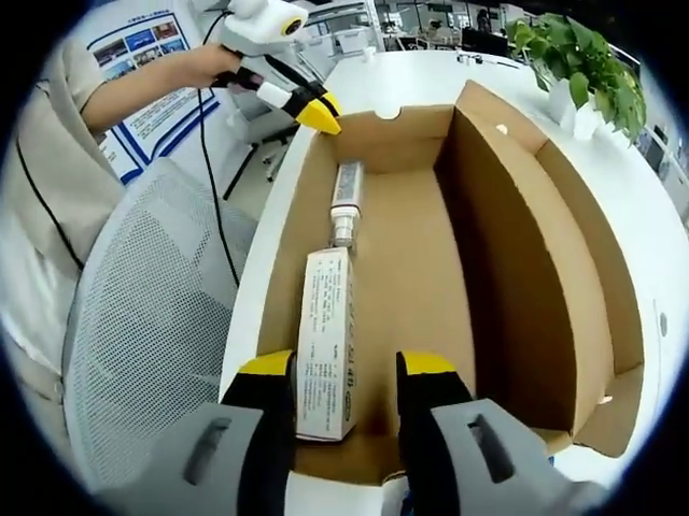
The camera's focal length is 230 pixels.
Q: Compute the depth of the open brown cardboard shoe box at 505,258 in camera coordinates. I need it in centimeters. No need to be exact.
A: Its depth is about 13 cm.
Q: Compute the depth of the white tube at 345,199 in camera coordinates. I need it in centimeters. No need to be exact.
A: Its depth is about 22 cm.
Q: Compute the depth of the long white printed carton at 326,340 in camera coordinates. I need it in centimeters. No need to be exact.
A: Its depth is about 12 cm.
